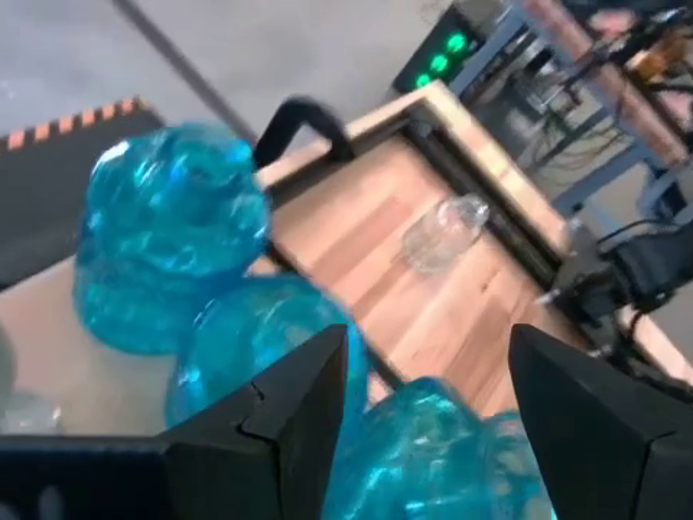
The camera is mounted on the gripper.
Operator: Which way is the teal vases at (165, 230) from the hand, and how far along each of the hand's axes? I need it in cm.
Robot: 8.6 cm to the left, 1.3 cm up and 5.3 cm forward.
